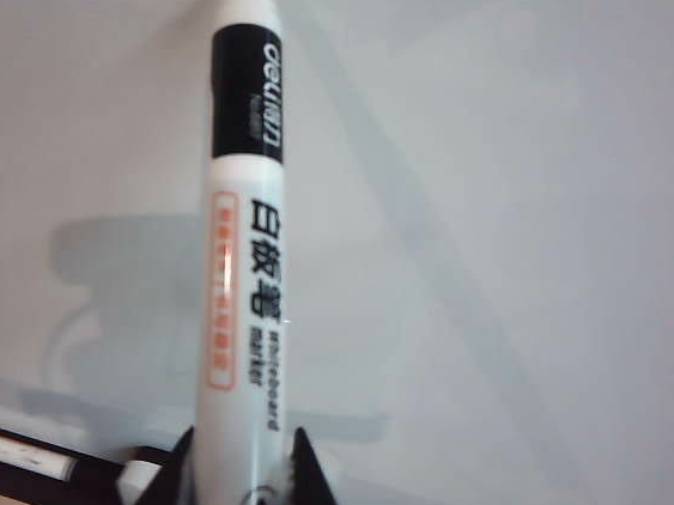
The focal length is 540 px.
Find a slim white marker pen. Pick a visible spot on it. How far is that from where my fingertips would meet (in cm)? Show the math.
Where the fingertips would meet: at (246, 441), depth ≈ 9.6 cm
Slim white marker pen: at (238, 461), depth ≈ 8.3 cm
Ahead = object depth - fingertip depth = 8.3 - 9.6 = -1.3 cm
Right of the fingertips ≈ 0.0 cm
Down from the fingertips ≈ -0.2 cm
Straight-line distance = sqrt(ahead^2 + right^2 + down^2) = sqrt((-1.3)^2 + 0.0^2 + (-0.2)^2) = 1.3 cm
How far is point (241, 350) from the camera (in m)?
0.090
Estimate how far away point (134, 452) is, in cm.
34.5
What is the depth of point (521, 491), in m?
0.268
